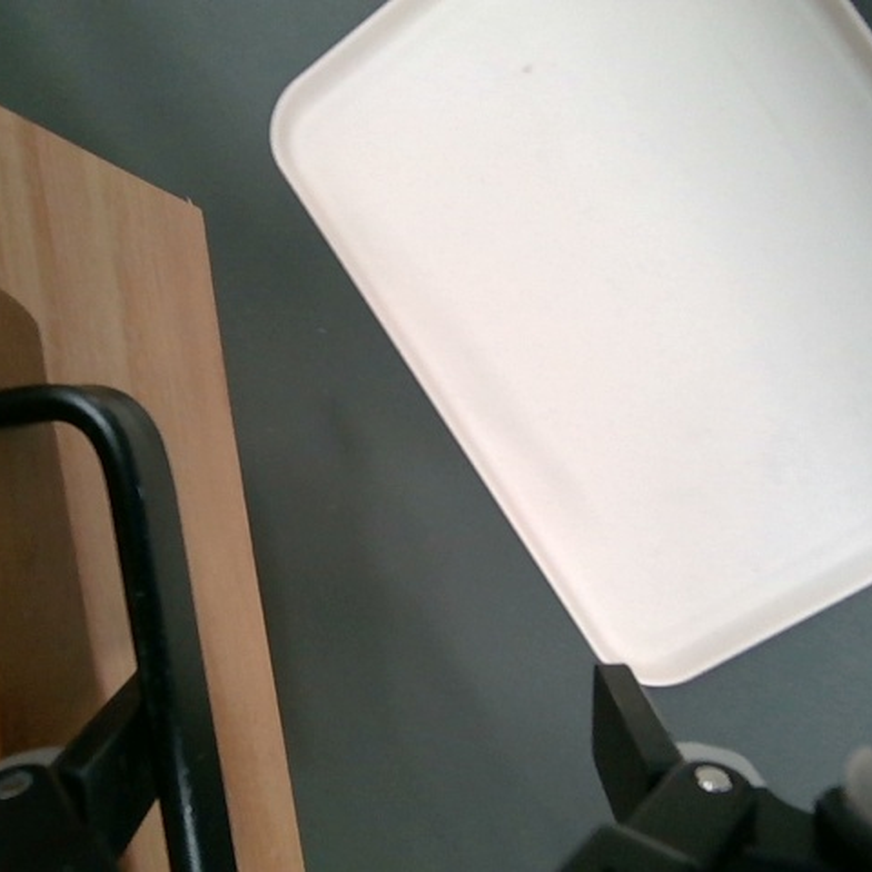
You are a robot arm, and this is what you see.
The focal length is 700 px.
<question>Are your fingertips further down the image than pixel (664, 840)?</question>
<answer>No.</answer>
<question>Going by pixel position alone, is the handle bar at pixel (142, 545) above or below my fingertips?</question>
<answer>In the image, the handle bar at pixel (142, 545) is above the fingertips.</answer>
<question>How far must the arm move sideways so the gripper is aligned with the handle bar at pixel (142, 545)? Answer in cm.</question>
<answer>Close to 4.2 centimeters left.</answer>
